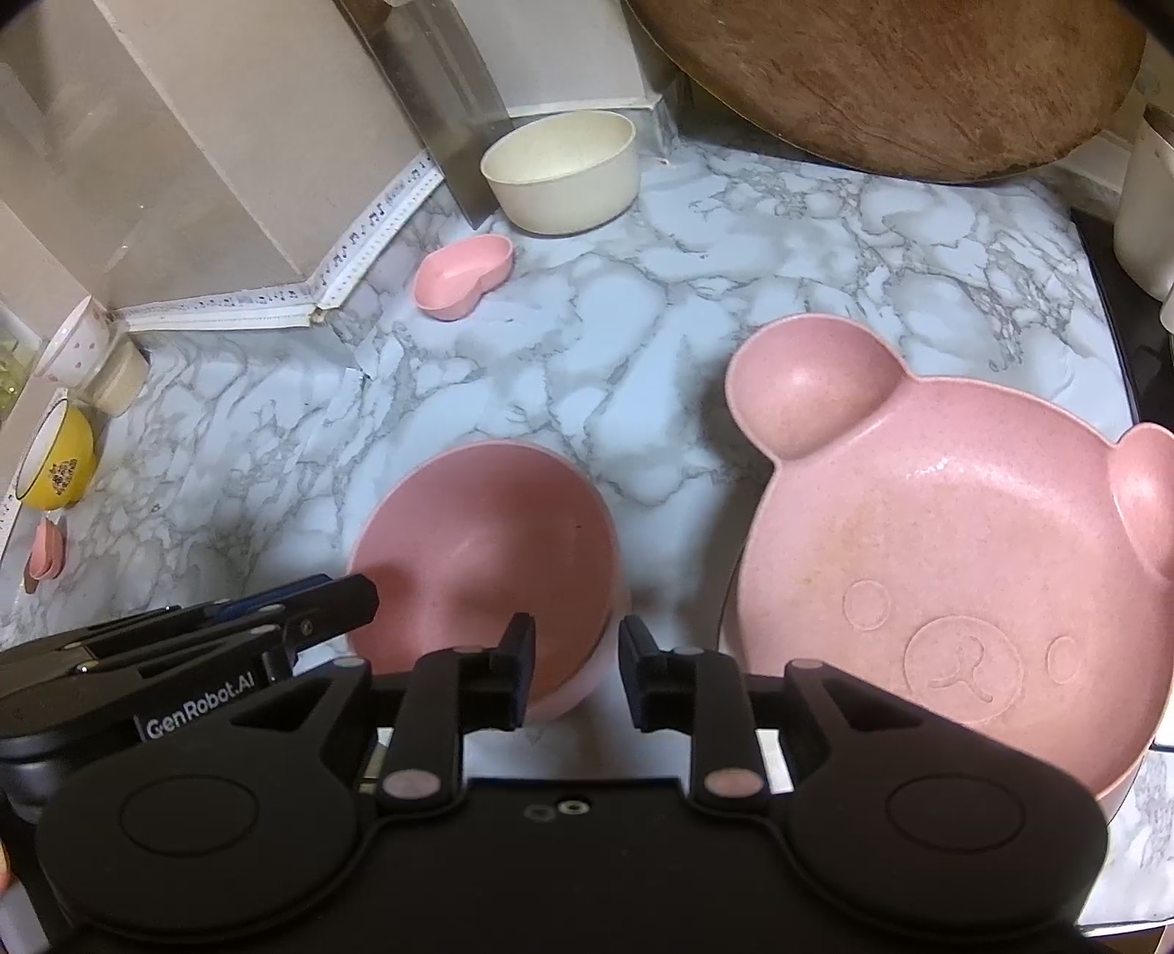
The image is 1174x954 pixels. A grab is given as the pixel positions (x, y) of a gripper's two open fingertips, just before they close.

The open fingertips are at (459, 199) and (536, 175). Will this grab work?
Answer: Yes

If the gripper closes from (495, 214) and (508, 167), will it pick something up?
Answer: Yes

